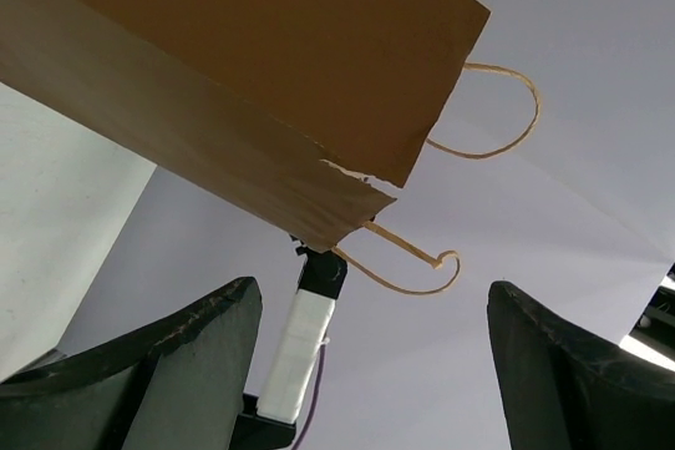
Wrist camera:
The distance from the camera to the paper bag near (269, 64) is 193 mm.
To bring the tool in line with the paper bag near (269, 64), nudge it left.
